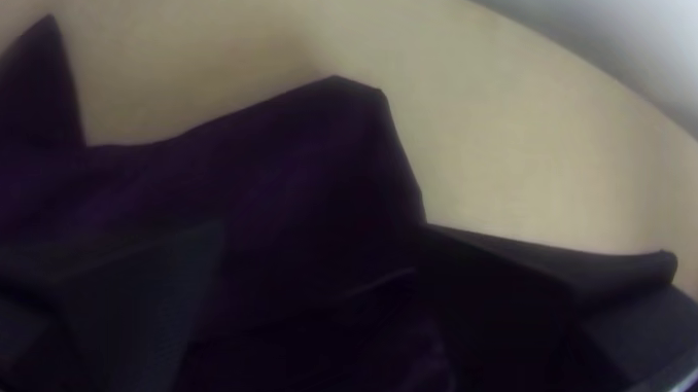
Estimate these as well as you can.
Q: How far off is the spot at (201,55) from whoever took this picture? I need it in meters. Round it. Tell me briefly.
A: Roughly 0.21 metres.
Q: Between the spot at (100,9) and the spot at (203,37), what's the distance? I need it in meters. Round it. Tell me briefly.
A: Roughly 0.12 metres in a straight line.
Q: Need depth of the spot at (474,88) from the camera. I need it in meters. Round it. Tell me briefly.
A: It's roughly 0.22 metres from the lens.
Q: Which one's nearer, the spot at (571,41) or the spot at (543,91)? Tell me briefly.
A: The spot at (543,91).
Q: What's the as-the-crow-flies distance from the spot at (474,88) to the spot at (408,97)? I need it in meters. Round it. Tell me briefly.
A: Approximately 0.05 metres.
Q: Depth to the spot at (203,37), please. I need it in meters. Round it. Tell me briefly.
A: Somewhere near 0.21 metres.
